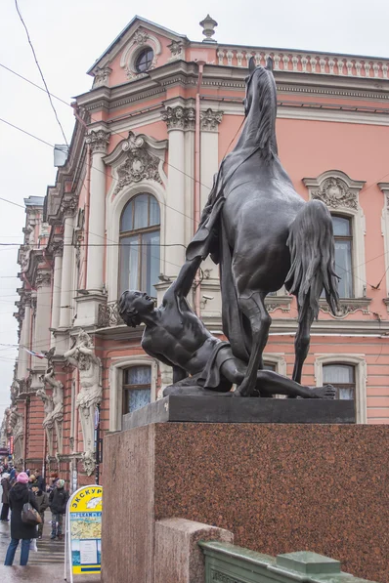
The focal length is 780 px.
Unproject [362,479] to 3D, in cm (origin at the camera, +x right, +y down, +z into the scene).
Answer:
(92, 103, 425)

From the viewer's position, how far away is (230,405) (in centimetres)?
443

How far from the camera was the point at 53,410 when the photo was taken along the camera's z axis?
29919mm

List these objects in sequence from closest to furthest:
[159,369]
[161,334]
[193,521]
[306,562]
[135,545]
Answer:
1. [306,562]
2. [193,521]
3. [135,545]
4. [161,334]
5. [159,369]

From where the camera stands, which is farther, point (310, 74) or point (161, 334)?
point (310, 74)

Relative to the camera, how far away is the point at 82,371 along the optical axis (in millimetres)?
21311

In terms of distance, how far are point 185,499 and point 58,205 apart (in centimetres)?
2996

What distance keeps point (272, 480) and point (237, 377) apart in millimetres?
755

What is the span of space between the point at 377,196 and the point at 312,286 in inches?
687

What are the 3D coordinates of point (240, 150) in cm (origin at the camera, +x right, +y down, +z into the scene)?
(32, -98, 539)

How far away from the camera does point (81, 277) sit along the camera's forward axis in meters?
24.0

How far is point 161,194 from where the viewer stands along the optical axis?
68.9 ft

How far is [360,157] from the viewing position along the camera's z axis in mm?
21362

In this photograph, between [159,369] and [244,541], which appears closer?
[244,541]

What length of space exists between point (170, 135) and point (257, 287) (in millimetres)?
16551

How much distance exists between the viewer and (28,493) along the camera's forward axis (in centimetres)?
1138

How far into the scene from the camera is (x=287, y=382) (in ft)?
15.5

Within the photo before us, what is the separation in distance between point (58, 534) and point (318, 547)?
1481 cm

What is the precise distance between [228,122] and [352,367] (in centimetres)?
733

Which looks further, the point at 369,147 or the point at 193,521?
the point at 369,147

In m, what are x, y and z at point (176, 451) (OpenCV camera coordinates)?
(-0.10, 0.85, 4.13)

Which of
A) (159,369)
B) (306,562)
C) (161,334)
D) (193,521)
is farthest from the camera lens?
(159,369)

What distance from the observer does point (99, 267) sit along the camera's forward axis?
21.7 meters
